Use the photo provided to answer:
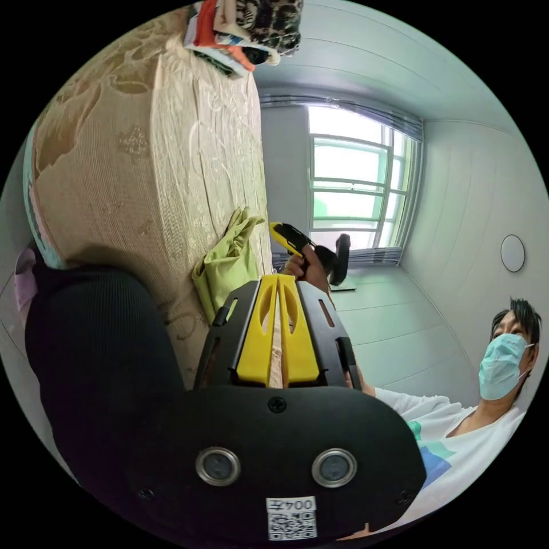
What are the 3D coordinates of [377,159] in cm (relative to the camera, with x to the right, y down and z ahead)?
(188.2, -225.5, 217.4)

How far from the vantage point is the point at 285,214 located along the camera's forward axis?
2.797 metres

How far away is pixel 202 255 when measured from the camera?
0.300 metres

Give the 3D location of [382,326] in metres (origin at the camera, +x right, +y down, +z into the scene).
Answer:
(1.695, 0.745, 2.214)

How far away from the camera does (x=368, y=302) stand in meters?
2.645

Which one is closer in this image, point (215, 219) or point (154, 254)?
point (154, 254)

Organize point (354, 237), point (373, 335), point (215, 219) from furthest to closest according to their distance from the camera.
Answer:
point (354, 237) > point (373, 335) > point (215, 219)

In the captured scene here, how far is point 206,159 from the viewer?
0.891 ft

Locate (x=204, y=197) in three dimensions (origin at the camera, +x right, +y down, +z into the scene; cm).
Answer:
(-14.8, -17.0, 28.6)

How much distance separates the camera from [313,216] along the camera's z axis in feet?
9.357

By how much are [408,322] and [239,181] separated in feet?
10.207

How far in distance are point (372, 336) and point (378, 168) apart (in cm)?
301.9

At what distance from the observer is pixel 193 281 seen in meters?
0.255

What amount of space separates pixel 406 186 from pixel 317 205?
2.055 metres

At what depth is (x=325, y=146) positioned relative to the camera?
6.860 ft

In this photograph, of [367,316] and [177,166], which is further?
[367,316]

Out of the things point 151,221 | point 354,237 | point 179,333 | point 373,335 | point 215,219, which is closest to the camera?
point 151,221

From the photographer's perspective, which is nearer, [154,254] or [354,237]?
[154,254]

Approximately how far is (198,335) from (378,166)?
3645 mm

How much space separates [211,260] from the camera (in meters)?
0.300

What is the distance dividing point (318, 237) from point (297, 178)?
1297 mm

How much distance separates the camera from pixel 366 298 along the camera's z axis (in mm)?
2728

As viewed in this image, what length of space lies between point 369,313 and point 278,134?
3.271 m
